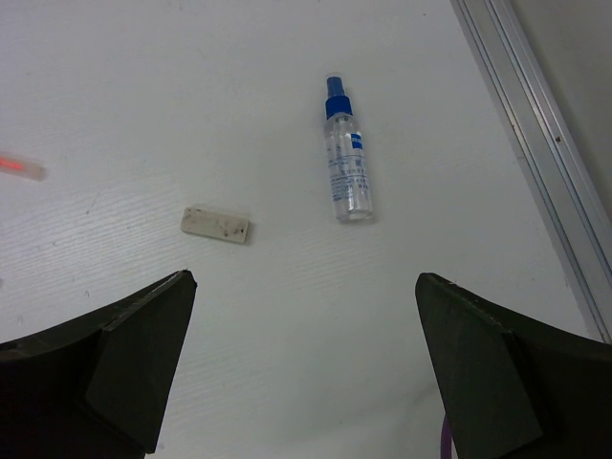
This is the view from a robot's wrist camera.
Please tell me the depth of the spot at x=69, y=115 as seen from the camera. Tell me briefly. Looks like 0.324 m.
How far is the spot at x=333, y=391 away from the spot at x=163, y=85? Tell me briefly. About 0.300 m.
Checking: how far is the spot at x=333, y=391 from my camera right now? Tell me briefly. About 0.297 m.
